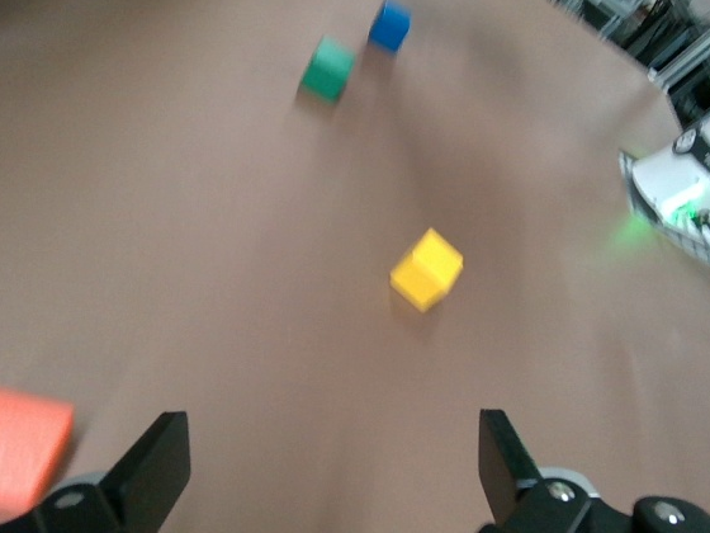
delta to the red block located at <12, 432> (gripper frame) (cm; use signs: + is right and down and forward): -19, 6, 11
